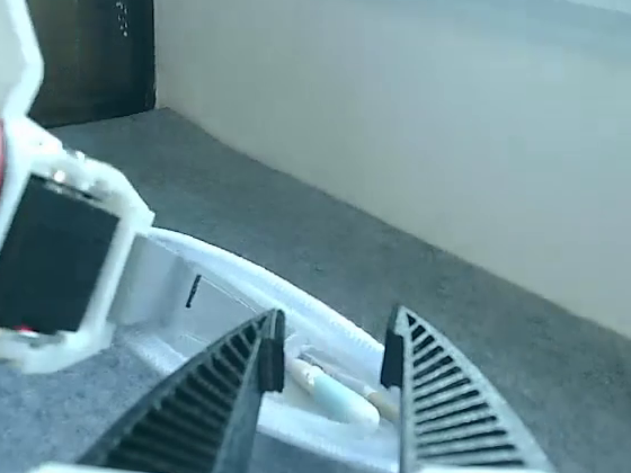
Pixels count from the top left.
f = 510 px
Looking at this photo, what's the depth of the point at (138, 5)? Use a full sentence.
In this image, the depth of the point at (138, 5) is roughly 67.2 centimetres.
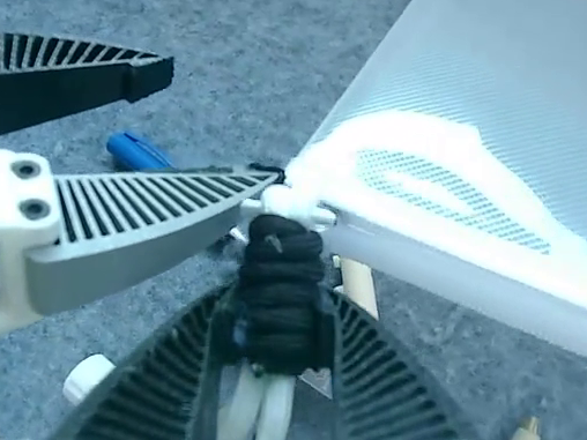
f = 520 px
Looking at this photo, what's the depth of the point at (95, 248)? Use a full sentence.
In this image, the depth of the point at (95, 248) is roughly 10.0 centimetres.
